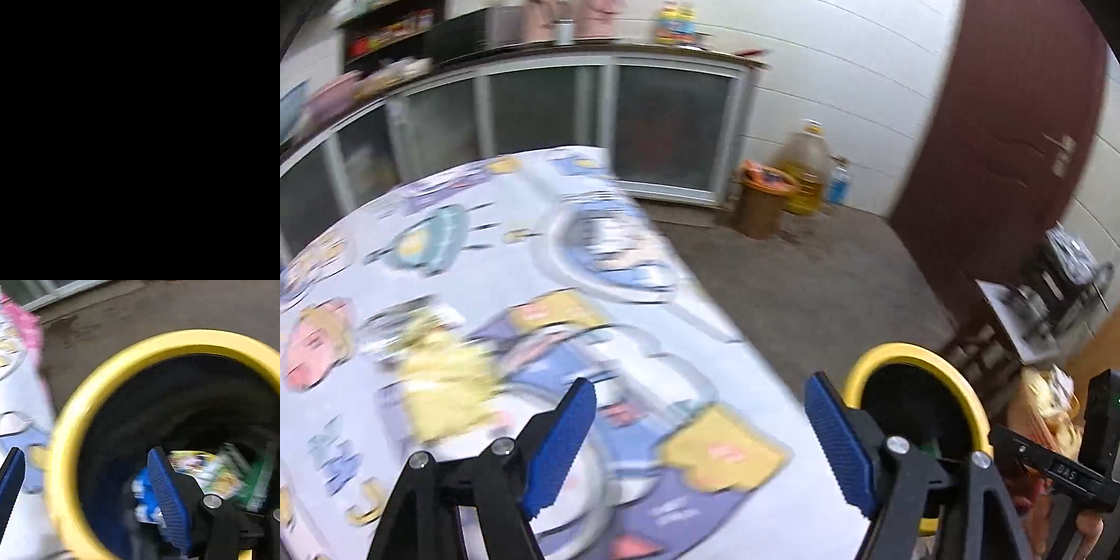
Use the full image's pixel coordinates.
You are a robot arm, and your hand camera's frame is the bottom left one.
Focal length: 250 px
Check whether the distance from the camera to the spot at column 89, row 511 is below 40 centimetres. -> Yes.
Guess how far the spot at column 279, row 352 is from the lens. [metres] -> Around 0.775 metres.
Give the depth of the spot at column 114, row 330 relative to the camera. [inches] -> Estimated at 44.5 inches.
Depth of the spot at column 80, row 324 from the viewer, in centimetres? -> Roughly 126.6 centimetres.
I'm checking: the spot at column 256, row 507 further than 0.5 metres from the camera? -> No.
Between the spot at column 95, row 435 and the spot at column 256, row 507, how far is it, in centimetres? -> About 21.1 centimetres, straight-line.
